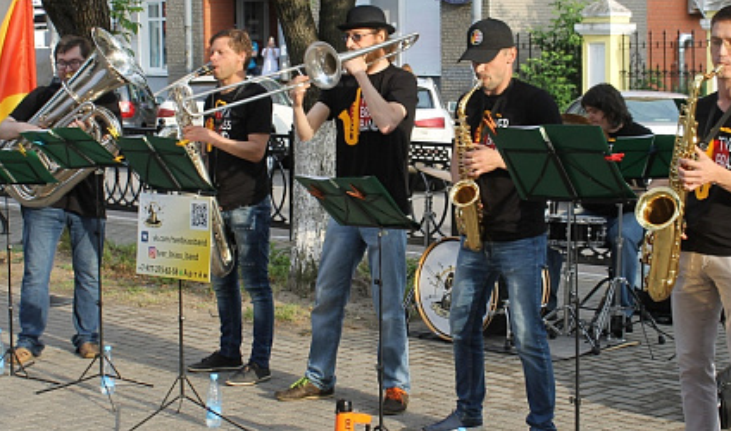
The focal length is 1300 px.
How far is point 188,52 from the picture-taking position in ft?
117

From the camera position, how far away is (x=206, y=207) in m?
7.15

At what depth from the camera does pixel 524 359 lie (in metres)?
6.38

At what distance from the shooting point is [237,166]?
26.2 feet

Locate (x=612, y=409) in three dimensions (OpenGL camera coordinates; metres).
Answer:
(1.42, -1.11, -7.40)

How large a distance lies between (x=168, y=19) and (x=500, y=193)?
31117 mm

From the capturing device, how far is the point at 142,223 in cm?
748

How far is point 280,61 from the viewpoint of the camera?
109 ft

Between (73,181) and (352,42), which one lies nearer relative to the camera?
(352,42)

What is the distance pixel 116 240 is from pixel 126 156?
22.3 ft

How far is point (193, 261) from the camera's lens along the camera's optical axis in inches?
285

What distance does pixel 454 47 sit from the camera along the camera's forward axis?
2850 cm

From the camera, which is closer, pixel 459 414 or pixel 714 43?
pixel 714 43

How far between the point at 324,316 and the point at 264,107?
4.38 feet

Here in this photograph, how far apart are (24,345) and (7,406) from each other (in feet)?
4.00

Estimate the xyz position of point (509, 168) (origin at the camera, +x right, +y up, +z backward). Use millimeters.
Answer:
(660, 217, -5935)

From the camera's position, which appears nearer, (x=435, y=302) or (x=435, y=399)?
(x=435, y=399)

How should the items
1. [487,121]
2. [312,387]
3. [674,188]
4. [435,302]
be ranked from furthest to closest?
[435,302] > [312,387] > [487,121] > [674,188]

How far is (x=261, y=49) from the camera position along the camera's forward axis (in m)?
36.6

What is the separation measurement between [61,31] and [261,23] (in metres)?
24.6

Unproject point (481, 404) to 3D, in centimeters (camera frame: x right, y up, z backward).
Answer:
(62, -101, -692)

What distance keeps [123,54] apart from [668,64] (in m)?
23.1

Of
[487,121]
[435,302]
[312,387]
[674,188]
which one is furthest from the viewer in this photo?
[435,302]
